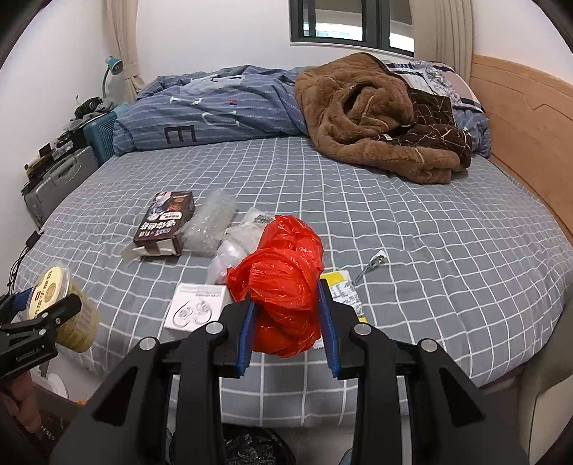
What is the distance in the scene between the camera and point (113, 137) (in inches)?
32.67

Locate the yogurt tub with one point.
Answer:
(84, 325)

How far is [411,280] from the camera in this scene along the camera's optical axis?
314mm

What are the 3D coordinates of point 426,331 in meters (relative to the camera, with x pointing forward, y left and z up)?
(0.242, -0.193, -0.137)

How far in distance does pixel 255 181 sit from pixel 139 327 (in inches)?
17.51

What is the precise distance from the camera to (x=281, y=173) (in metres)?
0.608

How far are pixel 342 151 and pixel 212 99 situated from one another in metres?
0.589

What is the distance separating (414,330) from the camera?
0.811 feet

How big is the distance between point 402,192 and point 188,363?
57.4 centimetres

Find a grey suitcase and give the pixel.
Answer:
(56, 180)

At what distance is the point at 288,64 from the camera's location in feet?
3.145

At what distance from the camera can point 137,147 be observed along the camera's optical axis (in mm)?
872

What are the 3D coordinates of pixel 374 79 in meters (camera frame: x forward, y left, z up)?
(0.610, -0.308, 0.542)

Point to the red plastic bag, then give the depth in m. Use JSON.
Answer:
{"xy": [281, 281], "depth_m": 0.107}

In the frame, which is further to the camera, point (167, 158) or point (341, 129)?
point (167, 158)

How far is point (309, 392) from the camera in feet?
0.682

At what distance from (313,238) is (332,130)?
655 millimetres

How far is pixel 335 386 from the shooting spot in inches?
8.26

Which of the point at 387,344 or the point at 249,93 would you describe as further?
the point at 249,93

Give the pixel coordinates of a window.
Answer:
(351,21)

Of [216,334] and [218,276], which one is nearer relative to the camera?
[216,334]
